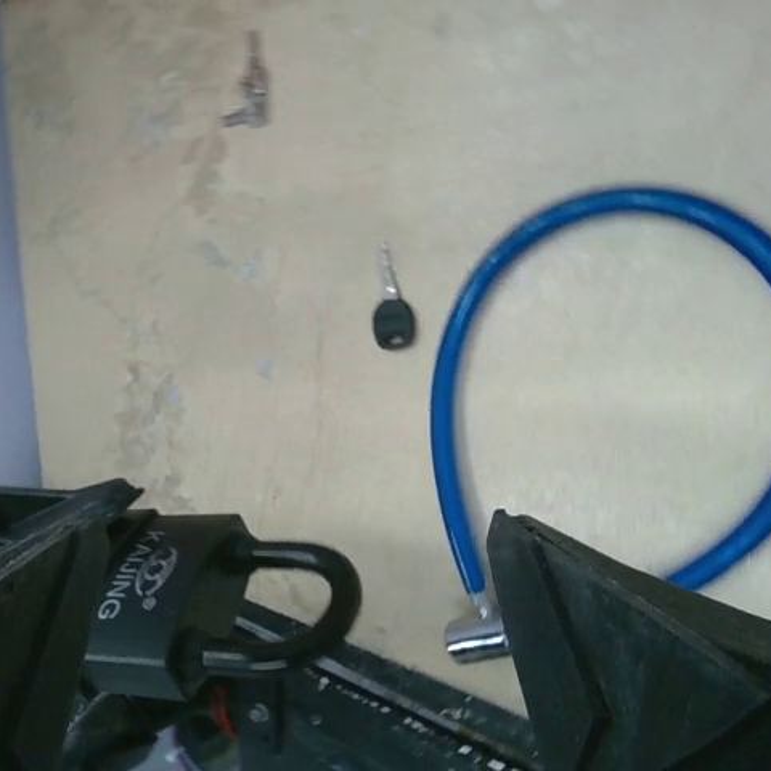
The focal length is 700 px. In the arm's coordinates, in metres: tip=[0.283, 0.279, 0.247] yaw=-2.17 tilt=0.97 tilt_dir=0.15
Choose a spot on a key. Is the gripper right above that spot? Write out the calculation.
Key: at (389, 315)
Spot straight below the gripper: (659, 438)
Offset right in the picture ≈ -0.142 m
Offset up in the picture ≈ 0.058 m
Picture right, in the arm's axes = (cos(yaw), sin(yaw)) = (cos(-2.17), sin(-2.17)) = (-0.564, -0.826)
Picture up, in the arm's axes = (-sin(yaw), cos(yaw)) = (0.826, -0.564)
Move = offset right × picture right + offset up × picture up = -0.142 × (-0.564, -0.826) + 0.058 × (0.826, -0.564) = (0.128, 0.085) m
Goal = tip + move = (0.283, 0.279) + (0.128, 0.085) = (0.411, 0.364) m
Length of the move = √(0.128² + 0.085²) = 0.154 m
Lined up (within 0.02 m)? 0.154 ≥ 0.02, so no
